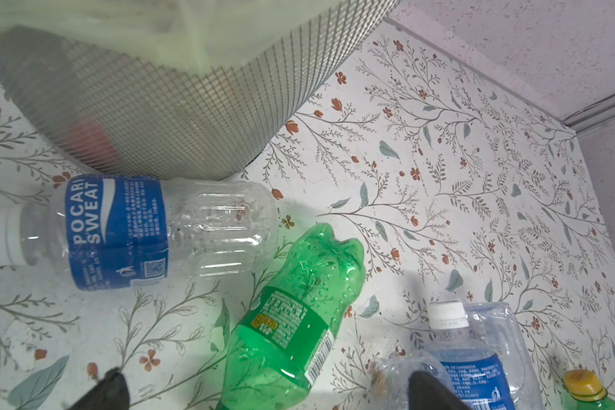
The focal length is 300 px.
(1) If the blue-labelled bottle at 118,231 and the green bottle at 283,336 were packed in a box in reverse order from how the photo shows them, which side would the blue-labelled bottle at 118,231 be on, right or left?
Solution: right
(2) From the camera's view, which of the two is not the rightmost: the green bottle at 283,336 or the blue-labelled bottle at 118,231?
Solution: the blue-labelled bottle
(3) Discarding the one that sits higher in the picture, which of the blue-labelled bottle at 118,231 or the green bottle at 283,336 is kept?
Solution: the green bottle
